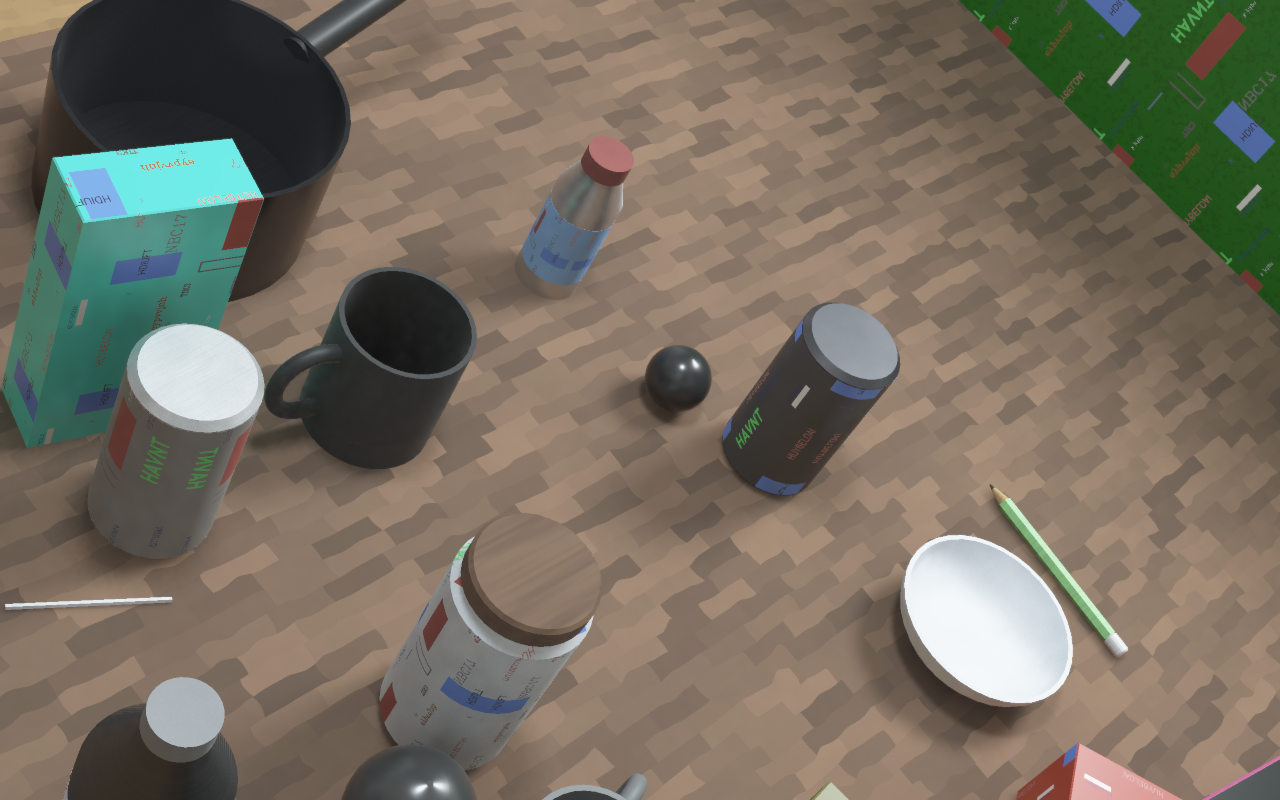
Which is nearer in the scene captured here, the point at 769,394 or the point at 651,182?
the point at 769,394

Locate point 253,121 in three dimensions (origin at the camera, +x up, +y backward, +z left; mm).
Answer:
(177, -1124, 246)

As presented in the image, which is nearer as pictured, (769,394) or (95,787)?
(95,787)

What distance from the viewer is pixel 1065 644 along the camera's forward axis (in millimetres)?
1108

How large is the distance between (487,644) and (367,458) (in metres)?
0.217

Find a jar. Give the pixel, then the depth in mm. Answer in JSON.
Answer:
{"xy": [492, 638], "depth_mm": 824}

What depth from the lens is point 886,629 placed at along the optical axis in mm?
1098

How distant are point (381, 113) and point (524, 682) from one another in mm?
497

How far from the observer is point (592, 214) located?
1.098 meters

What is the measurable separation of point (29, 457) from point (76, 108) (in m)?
0.254

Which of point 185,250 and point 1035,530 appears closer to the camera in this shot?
point 185,250

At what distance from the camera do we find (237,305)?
104.9 cm

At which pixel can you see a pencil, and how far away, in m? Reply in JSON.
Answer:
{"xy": [1060, 574], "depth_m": 1.178}

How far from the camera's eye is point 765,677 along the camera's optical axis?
1.037 metres

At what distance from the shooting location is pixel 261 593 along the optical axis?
938 mm

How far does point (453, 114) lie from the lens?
1.228 metres

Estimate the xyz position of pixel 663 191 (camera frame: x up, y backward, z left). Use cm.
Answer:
(14.9, -126.7, -1.7)

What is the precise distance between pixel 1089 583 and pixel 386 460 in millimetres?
493

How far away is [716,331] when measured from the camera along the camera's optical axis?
1.200 meters
